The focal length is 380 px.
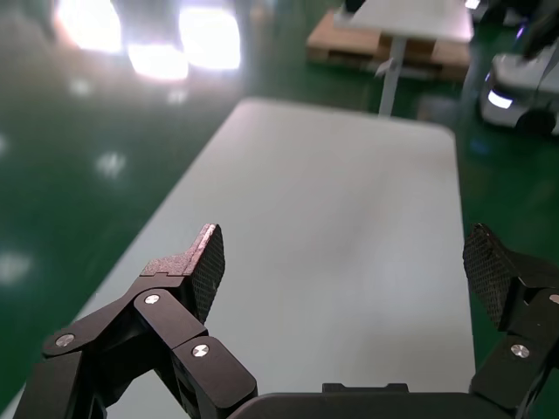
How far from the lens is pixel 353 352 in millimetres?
541

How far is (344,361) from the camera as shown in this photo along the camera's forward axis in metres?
0.532

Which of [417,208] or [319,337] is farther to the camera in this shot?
[417,208]

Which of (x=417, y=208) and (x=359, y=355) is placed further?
(x=417, y=208)

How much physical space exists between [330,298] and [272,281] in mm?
98

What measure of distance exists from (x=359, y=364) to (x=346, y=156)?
0.482 metres

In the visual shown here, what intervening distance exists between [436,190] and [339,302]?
37.2cm

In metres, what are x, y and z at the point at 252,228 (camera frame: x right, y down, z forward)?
(-0.046, 0.034, 0.692)

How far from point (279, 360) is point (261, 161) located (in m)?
0.431

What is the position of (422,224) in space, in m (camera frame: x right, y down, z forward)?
(0.282, 0.030, 0.727)

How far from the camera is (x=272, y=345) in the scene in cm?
54.4

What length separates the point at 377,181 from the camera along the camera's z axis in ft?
2.662

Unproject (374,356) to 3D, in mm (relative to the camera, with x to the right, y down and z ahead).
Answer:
(138, 213, 536)

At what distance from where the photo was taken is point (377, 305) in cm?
59.5

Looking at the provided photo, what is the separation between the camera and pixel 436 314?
0.582m

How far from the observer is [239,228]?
0.689 meters

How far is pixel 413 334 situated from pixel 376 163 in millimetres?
419

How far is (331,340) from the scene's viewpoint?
0.552 metres

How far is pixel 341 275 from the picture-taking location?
63.4 cm

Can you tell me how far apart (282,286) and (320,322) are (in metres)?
0.084
